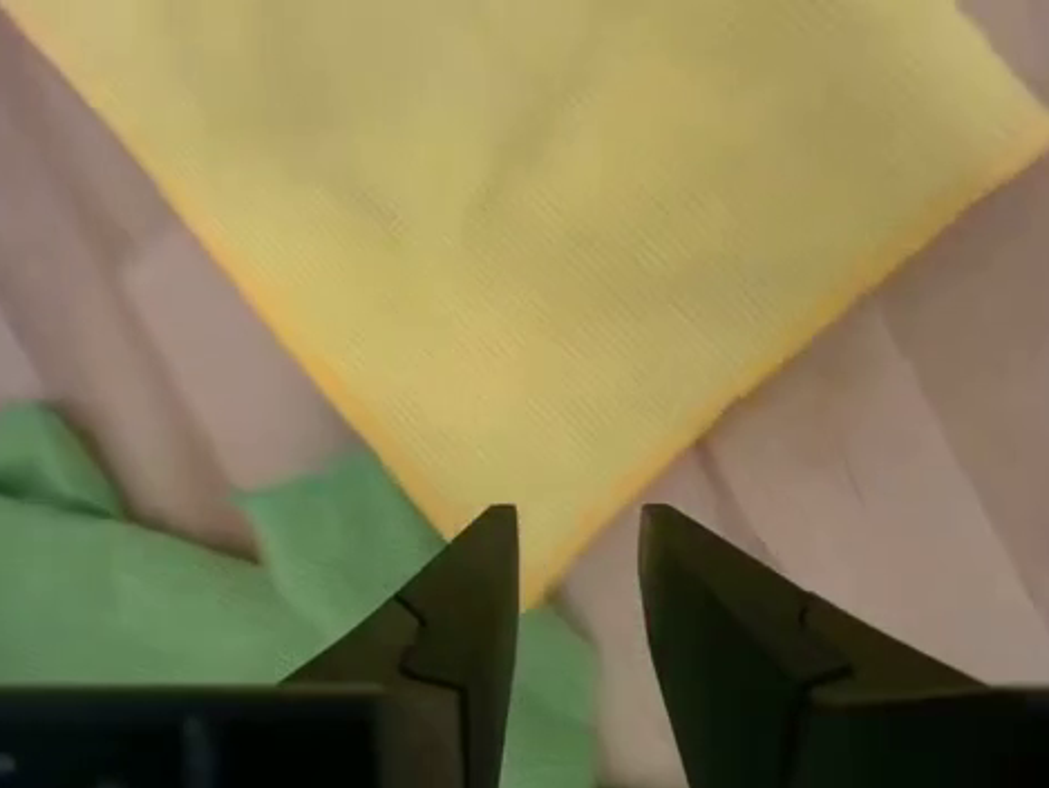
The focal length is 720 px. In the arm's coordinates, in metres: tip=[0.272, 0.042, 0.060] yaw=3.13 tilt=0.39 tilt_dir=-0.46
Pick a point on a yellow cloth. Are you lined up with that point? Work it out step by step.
Yellow cloth: pixel (542, 204)
Going straight down, the gripper lands at: (661, 433)
Offset right in the picture ≈ -0.028 m
Offset up in the picture ≈ 0.053 m
Picture right, in the arm's axes = (cos(yaw), sin(yaw)) = (cos(3.13), sin(3.13)) = (-1.000, 0.012)
Picture up, in the arm's axes = (-sin(yaw), cos(yaw)) = (-0.012, -1.000)
Move = offset right × picture right + offset up × picture up = -0.028 × (-1.000, 0.012) + 0.053 × (-0.012, -1.000) = (0.027, -0.053) m
Goal = tip + move = (0.272, 0.042) + (0.027, -0.053) = (0.299, -0.011) m
Length of the move = √(0.027² + (-0.053)²) = 0.059 m
Lined up (within 0.02 m)? 0.059 ≥ 0.02, so no
